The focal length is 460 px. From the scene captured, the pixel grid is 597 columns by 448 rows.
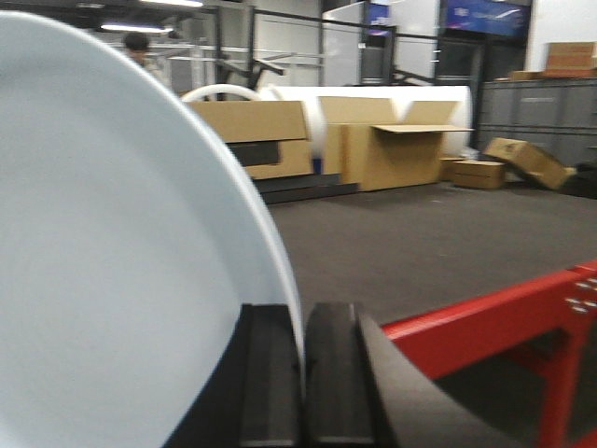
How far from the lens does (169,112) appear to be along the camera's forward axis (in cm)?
11.9

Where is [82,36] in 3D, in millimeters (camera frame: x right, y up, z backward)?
(-56, 45, -121)

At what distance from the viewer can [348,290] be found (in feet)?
2.791

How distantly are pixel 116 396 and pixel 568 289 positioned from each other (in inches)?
38.72

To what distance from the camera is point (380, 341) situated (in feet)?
0.311

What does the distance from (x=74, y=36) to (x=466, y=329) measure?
0.785 m

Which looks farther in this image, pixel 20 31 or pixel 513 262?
pixel 513 262

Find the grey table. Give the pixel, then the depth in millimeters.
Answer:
(411, 247), 1081 millimeters

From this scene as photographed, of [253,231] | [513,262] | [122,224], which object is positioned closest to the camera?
[253,231]

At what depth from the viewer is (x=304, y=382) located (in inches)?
3.46

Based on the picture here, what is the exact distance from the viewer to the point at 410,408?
0.235ft

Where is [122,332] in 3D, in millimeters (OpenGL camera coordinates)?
(-58, -41, -153)

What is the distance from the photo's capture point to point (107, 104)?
13.5 centimetres

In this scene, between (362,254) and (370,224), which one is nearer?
(362,254)

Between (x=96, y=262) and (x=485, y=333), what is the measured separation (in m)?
0.793

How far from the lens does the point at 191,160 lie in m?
0.124

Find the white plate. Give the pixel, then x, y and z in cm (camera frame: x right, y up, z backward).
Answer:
[121,253], at (-5.7, -1.4, -14.9)

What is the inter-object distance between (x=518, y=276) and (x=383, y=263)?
263 millimetres

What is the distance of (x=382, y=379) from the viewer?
80mm

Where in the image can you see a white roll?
[398,92]
